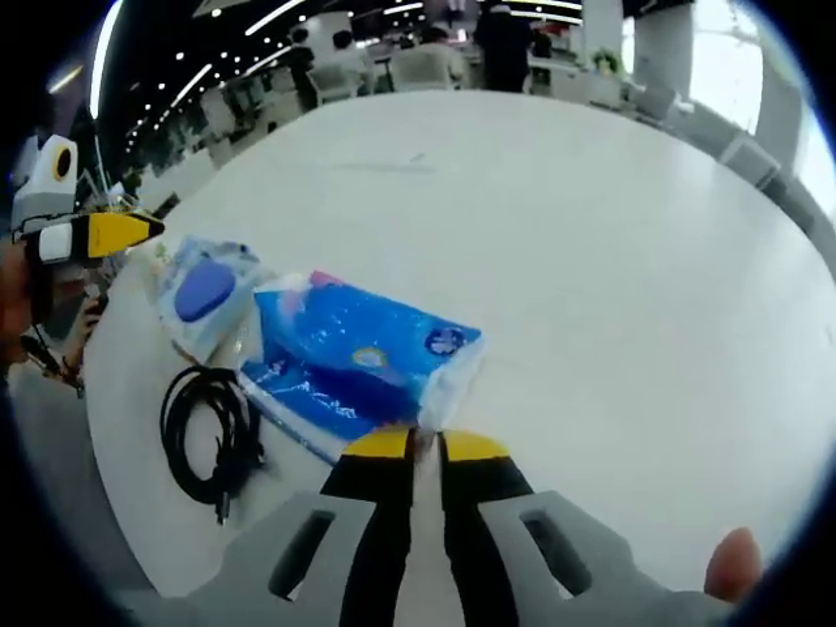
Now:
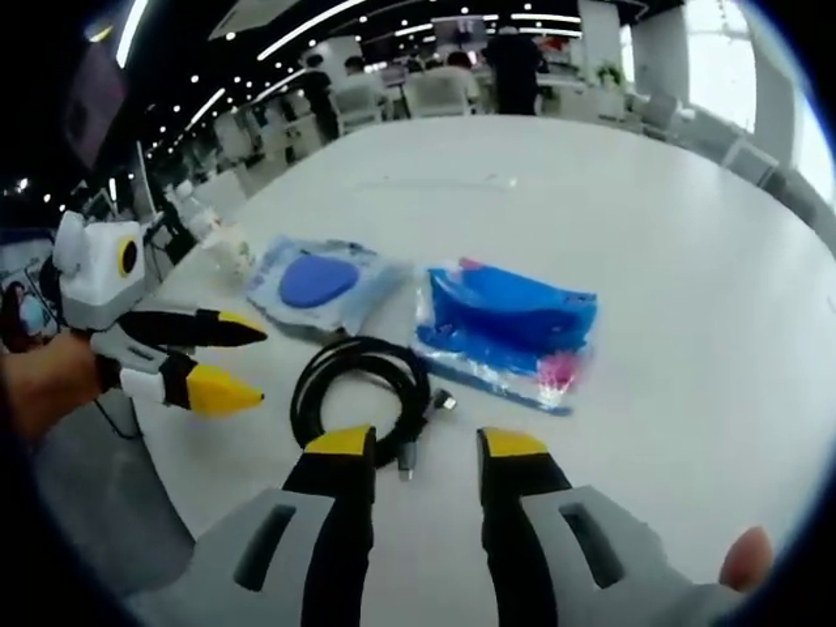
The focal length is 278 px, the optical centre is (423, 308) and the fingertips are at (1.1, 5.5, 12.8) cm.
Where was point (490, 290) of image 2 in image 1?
[322, 323]
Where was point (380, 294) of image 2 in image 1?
[240, 312]
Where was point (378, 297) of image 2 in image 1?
[237, 315]
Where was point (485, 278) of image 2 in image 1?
[325, 304]
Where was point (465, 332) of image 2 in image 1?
[297, 372]
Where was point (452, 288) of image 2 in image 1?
[274, 321]
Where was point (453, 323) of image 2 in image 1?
[287, 359]
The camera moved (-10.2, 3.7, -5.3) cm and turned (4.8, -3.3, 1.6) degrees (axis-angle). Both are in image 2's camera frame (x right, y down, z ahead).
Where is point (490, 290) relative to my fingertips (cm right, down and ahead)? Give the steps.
Same point in image 1: (322, 323)
Lens distortion: small
Corrected for the turn = (322, 323) rotated by (-4.8, 3.3, -1.6) degrees = (340, 349)
Shift in x = 340 - 490 = -150 px
Pixels from centre = 340 - 423 = -83 px
Depth = (focal length * move right - pixels from centre * move ahead) / shift = (278 * (-10.2) - (-83) * (-5.3)) / (-150) = (-2835.6 - 439.9) / (-150) = -3275.5 / (-150) = 21.8 cm
Right of the camera = (x - centre x) * depth / focal length = (490 - 423) * 21.8 / 278 = 5.3 cm
Down from the camera = (y - centre y) * depth / focal length = (290 - 308) * 21.8 / 278 = -1.4 cm
From the fingertips = (right, down, depth) - fingertips = (5.3, -1.4, 21.8) - (1.1, 5.5, 12.8) = (4.2, -6.9, 9.0) cm
Would closing now pinch that exact spot? no
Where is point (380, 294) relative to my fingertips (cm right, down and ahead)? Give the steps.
Same point in image 1: (240, 312)
Lens distortion: too large to triangulate
Depth by eye ≈ 25.9 cm
Right of the camera = (x - centre x) * depth / focal length = (380 - 423) * 25.9 / 278 = -4.0 cm
Down from the camera = (y - centre y) * depth / focal length = (294 - 308) * 25.9 / 278 = -1.3 cm
From the fingertips = (right, down, depth) - fingertips = (-4.0, -1.3, 25.9) - (1.1, 5.5, 12.8) = (-5.1, -6.8, 13.1) cm
Would closing now pinch that exact spot? no
